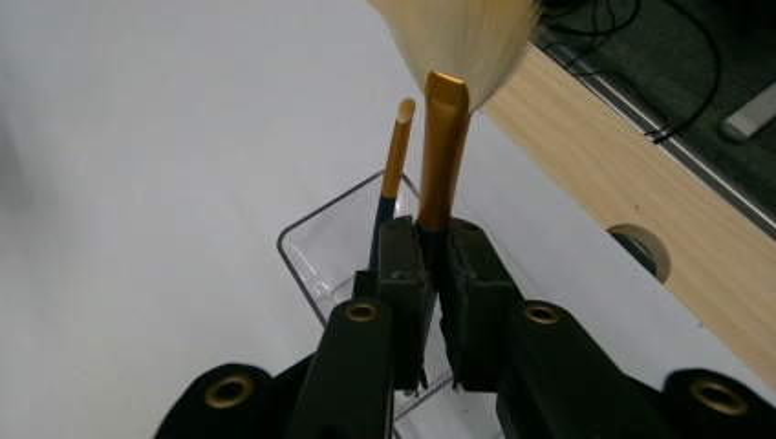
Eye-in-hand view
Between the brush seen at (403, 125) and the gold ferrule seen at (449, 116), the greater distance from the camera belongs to the brush.
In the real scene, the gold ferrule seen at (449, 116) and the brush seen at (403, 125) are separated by 73 millimeters, point to point.
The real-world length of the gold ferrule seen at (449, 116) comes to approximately 36 millimeters.
